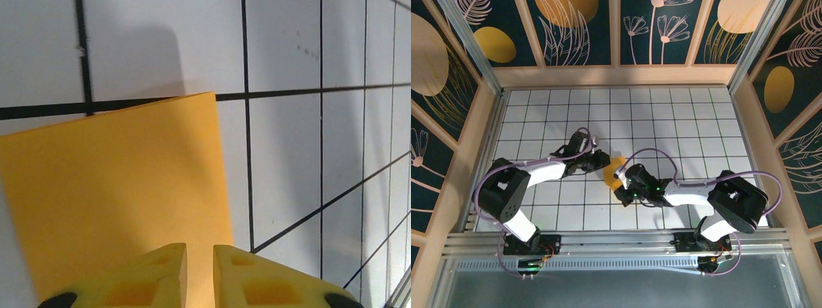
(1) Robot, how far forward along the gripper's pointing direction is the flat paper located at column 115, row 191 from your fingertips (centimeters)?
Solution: Roughly 4.0 cm ahead of the tips.
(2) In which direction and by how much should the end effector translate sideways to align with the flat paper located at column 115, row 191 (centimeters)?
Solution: Approximately 3.4 cm to the left.
